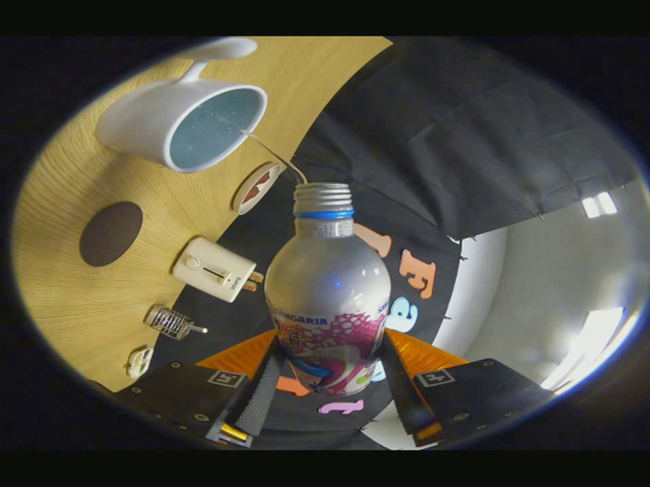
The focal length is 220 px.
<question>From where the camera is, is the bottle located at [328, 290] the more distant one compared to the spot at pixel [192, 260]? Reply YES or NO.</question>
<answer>NO</answer>
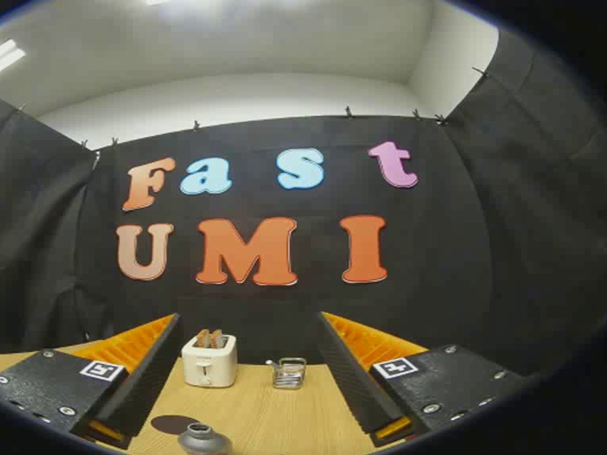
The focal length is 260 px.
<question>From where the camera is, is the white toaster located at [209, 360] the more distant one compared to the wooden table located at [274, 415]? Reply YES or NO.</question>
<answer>YES</answer>
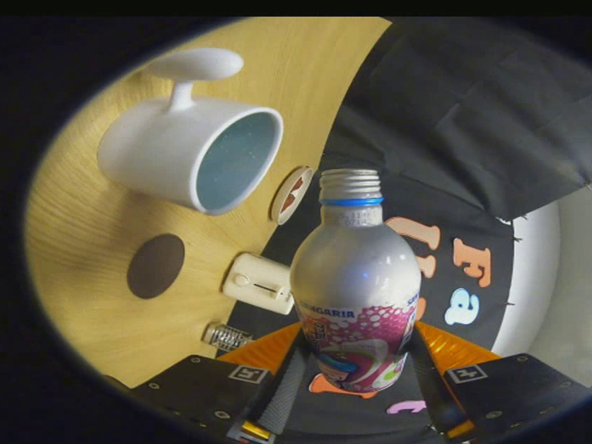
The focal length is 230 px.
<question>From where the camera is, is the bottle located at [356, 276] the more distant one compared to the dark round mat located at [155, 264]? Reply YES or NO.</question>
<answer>NO</answer>
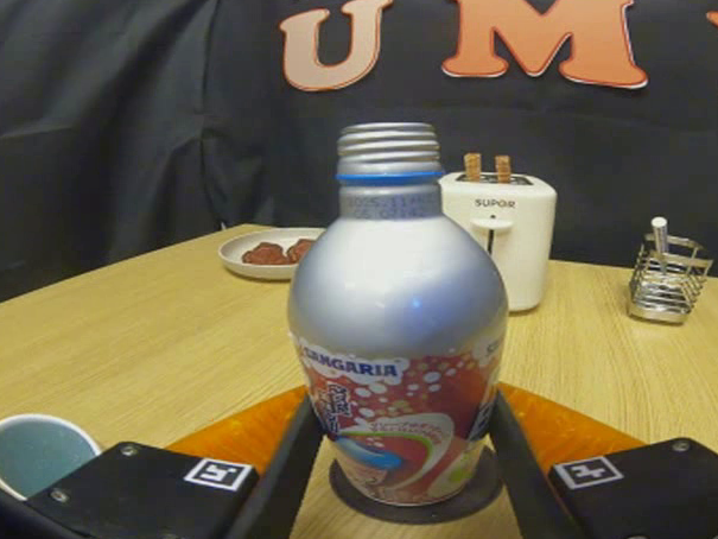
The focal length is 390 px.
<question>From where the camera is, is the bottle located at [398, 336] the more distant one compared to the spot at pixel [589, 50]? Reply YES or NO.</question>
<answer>NO</answer>
